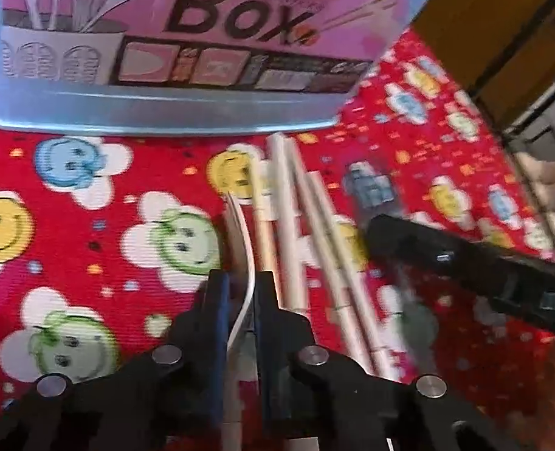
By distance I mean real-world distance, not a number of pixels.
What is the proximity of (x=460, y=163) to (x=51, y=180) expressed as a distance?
0.891 ft

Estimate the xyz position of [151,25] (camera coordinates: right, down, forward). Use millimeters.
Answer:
(-41, -65, 105)

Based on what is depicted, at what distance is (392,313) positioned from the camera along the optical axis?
16.7cm

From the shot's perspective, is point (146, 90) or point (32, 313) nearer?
point (32, 313)

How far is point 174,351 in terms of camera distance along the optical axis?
84 millimetres

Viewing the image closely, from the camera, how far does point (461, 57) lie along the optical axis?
2.877 feet

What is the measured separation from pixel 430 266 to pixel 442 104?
0.22 meters

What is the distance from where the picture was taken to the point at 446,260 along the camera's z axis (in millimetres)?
143

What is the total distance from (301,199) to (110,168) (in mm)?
85

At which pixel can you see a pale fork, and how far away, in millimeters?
[242, 253], 133 millimeters

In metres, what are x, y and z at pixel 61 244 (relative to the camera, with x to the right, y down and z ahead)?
(-0.075, 0.008, 0.115)

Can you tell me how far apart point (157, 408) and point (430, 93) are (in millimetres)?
325

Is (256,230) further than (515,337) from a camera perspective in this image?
No

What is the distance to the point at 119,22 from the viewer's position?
3.91 inches

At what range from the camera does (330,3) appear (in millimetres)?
122

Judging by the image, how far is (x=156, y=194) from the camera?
0.14 metres

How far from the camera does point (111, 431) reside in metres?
0.06

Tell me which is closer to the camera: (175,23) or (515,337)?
(175,23)
